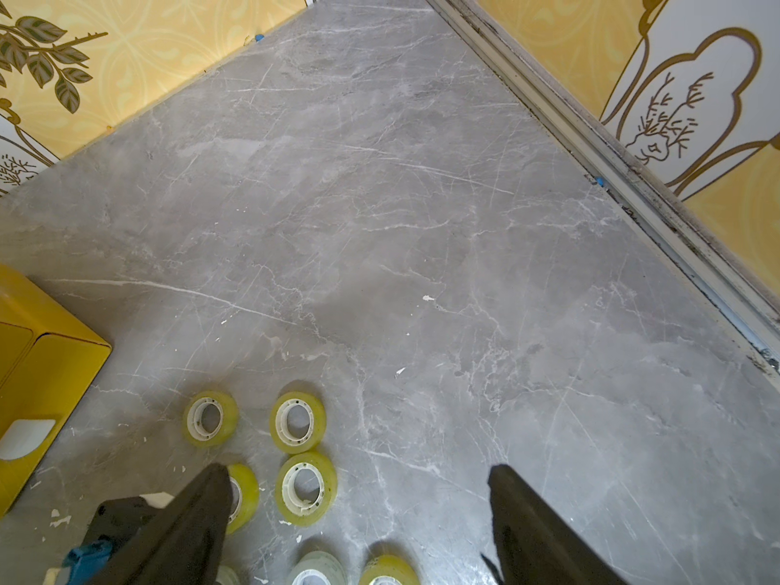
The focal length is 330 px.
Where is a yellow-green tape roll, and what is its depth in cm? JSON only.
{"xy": [301, 510], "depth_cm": 26.4}
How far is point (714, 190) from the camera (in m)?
0.29
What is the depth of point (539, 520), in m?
0.07
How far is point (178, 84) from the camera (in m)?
0.49
